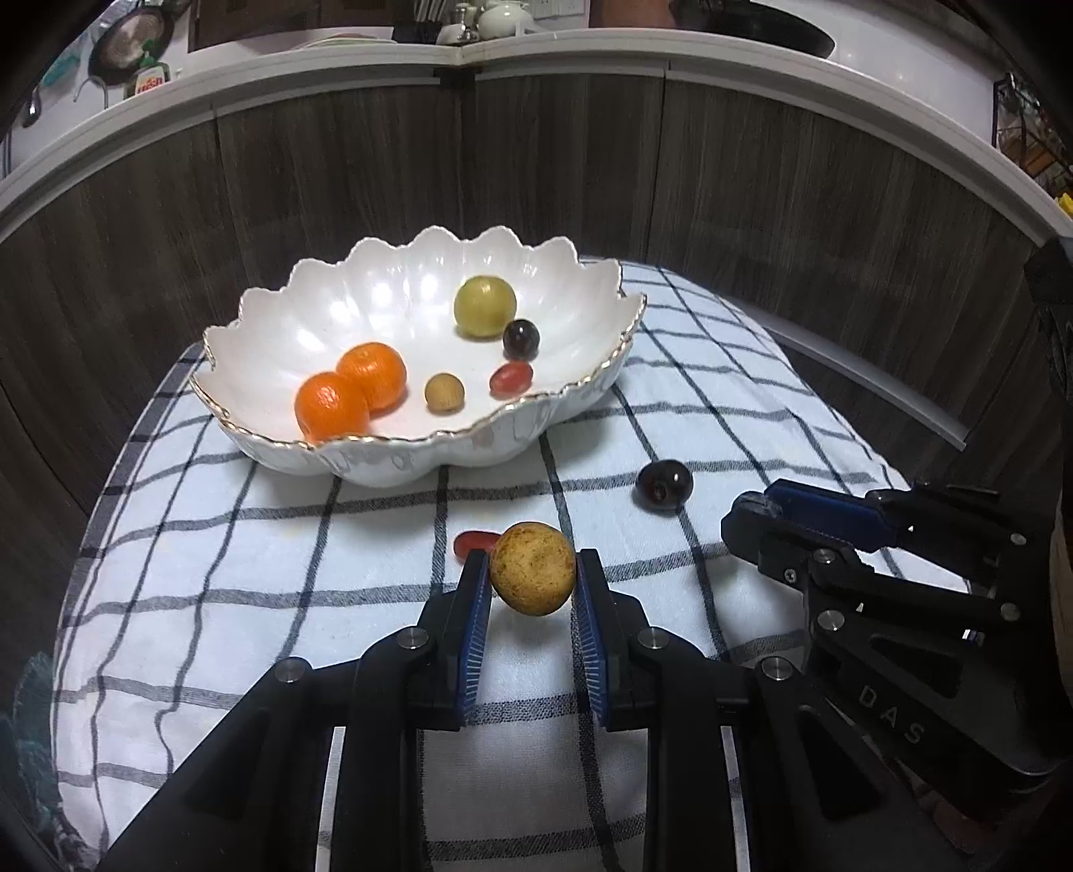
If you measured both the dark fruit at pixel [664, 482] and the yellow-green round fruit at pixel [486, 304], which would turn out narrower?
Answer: The dark fruit
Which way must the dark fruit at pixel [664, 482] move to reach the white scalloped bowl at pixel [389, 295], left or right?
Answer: Left
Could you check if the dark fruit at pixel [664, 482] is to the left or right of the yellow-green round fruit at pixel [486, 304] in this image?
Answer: Right
